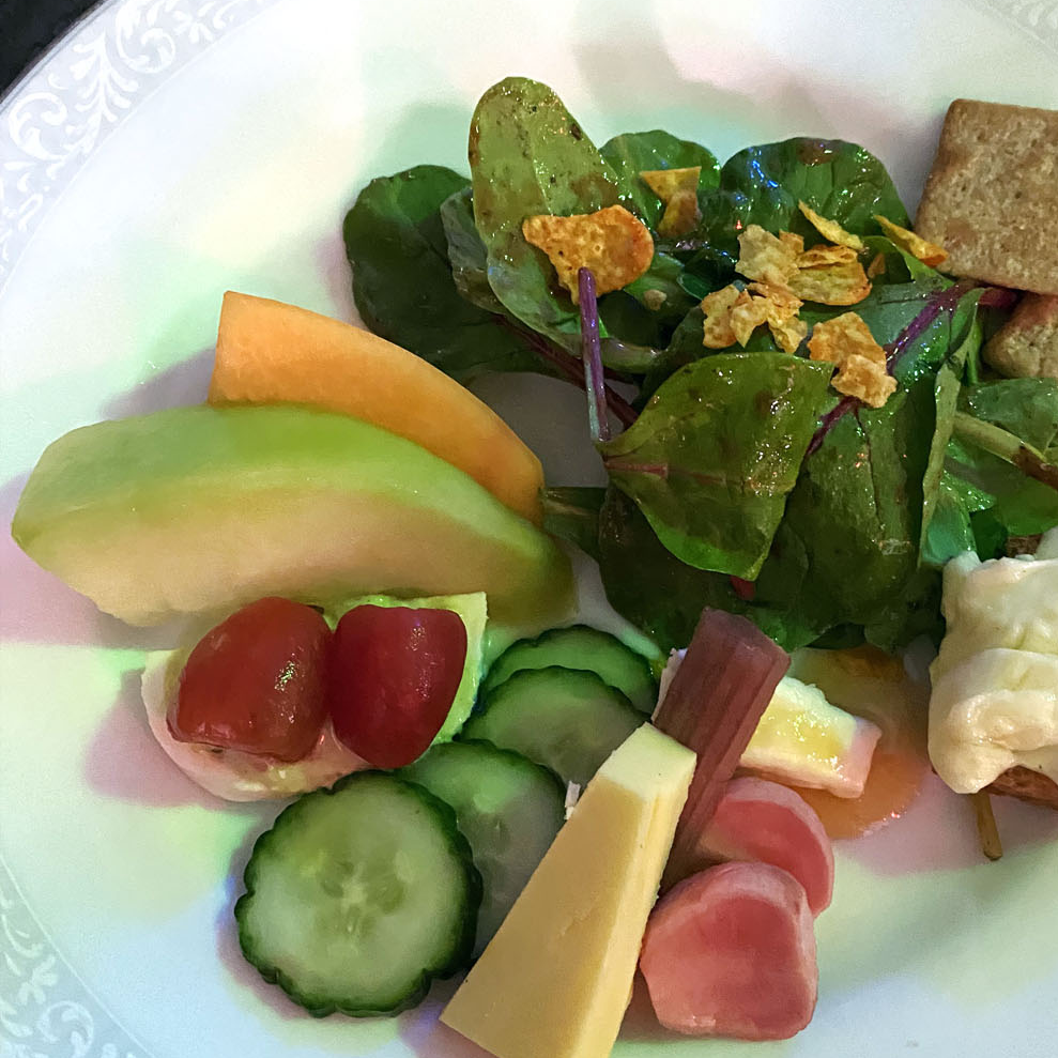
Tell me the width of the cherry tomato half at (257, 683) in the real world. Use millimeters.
25
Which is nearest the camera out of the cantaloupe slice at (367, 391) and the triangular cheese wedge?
triangular cheese wedge
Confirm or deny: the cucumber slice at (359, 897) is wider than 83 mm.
No.
